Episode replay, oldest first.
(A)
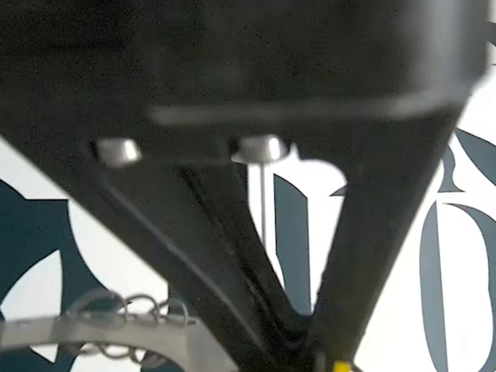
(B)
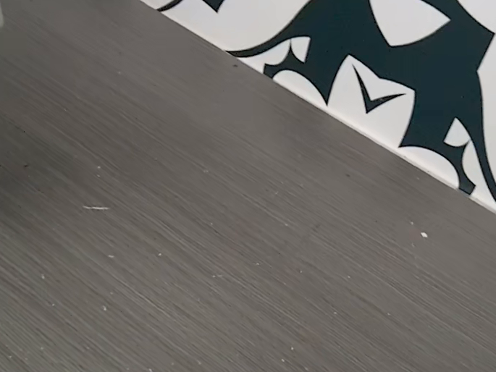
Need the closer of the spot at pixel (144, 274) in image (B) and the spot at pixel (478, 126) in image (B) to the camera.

The spot at pixel (144, 274) in image (B).

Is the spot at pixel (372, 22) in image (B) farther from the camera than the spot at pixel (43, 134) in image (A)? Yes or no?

Yes.

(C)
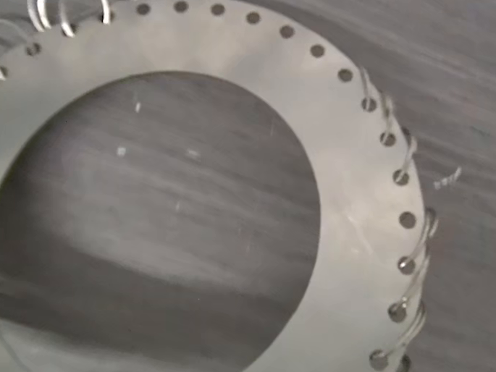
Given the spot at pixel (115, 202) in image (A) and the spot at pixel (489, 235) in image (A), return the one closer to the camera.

The spot at pixel (115, 202) in image (A).

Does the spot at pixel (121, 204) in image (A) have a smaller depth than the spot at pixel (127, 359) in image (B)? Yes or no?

Yes.

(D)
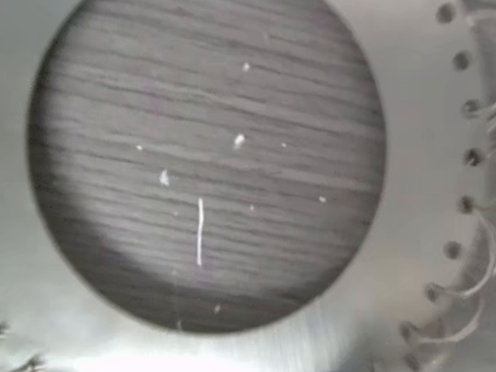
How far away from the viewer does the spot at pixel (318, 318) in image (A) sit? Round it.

8 centimeters.

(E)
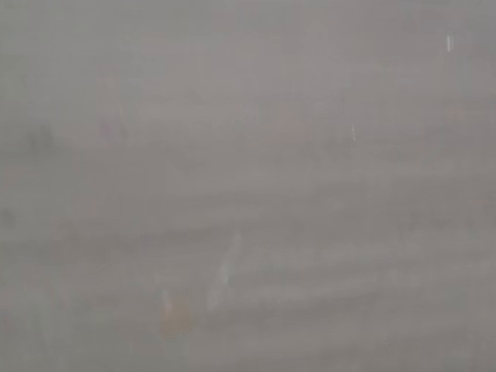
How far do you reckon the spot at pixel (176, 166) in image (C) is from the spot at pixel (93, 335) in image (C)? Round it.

5 centimeters.

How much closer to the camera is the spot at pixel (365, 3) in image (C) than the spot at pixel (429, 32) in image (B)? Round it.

42 centimeters.

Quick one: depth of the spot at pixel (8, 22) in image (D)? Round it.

13 centimeters.

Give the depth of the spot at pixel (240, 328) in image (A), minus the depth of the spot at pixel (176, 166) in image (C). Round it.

-7 centimeters.

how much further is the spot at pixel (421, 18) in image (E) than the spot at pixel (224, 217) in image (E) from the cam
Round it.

11 centimeters.

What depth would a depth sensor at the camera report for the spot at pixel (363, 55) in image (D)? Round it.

13 centimeters.

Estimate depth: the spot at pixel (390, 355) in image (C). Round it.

13 centimeters.

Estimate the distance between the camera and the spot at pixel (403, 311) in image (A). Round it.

57 centimeters.

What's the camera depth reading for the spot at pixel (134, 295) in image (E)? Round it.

16 centimeters.

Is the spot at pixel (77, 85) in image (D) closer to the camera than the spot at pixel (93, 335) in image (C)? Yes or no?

Yes.

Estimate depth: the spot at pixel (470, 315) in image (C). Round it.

16 centimeters.

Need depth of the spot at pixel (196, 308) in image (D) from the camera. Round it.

13 centimeters.

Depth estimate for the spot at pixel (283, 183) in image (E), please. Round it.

19 centimeters.

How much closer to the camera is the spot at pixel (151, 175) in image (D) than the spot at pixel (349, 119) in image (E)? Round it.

9 centimeters.

